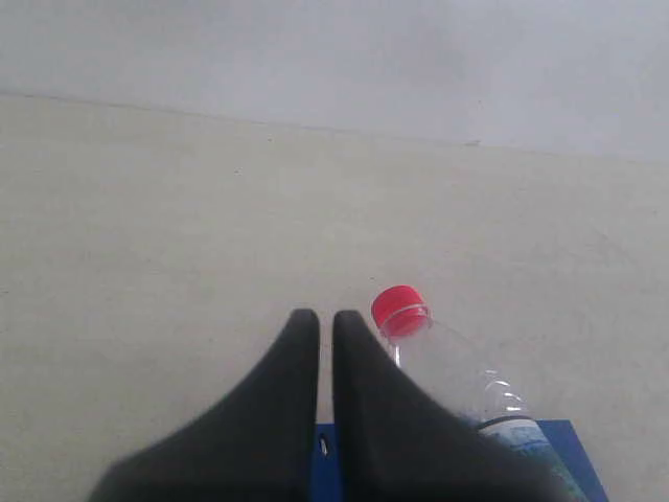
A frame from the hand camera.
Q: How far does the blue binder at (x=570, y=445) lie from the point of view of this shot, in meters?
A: 0.314 meters
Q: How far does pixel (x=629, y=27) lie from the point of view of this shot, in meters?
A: 0.708 meters
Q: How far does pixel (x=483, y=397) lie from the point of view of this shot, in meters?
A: 0.365 meters
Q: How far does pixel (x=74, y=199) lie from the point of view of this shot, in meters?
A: 0.482 meters
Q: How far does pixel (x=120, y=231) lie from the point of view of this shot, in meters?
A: 0.453 meters
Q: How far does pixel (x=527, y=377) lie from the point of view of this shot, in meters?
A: 0.390 meters
